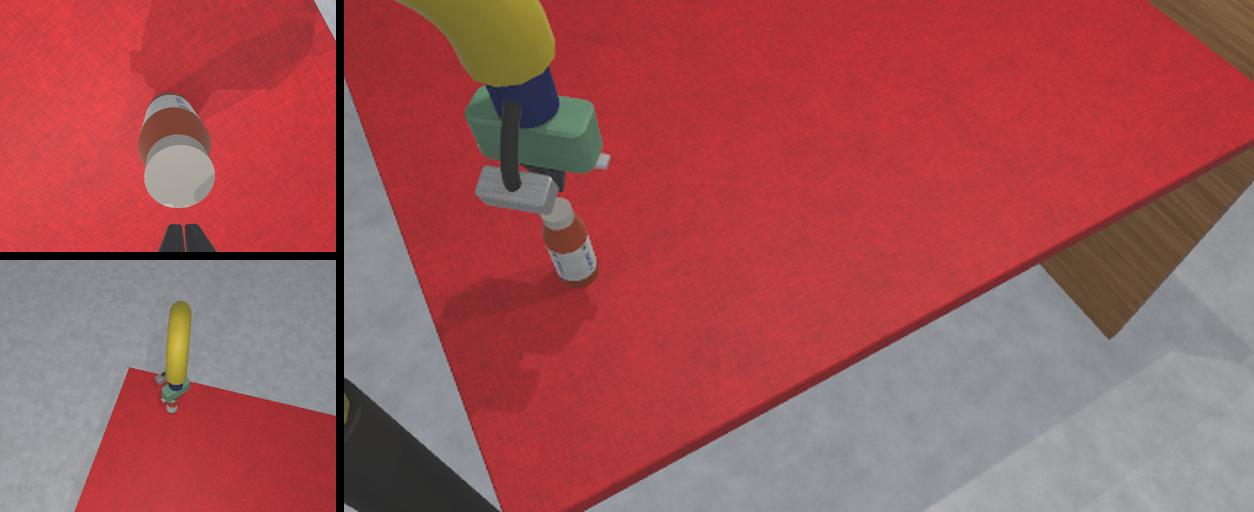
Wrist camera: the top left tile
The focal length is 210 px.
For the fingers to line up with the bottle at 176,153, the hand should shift 0.3 centimeters left.
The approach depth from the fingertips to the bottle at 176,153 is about 1.1 centimeters.
